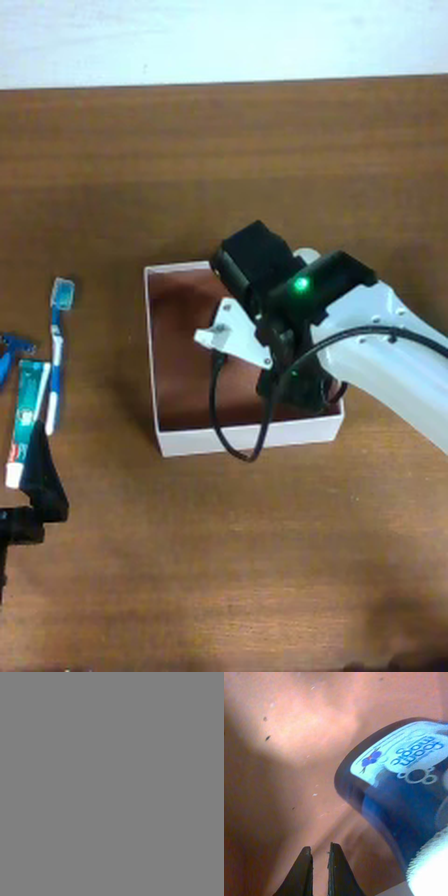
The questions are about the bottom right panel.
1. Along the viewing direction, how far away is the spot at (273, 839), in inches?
Depth: 6.4 in.
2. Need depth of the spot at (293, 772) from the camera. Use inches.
Approximately 5.7 in.
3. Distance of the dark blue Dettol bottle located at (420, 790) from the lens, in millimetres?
Close to 90 mm.
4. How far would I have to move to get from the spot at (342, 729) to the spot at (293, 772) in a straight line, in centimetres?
Best guess: 4.6 cm.
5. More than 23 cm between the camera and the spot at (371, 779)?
no
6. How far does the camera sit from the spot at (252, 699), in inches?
The depth is 4.6 in.
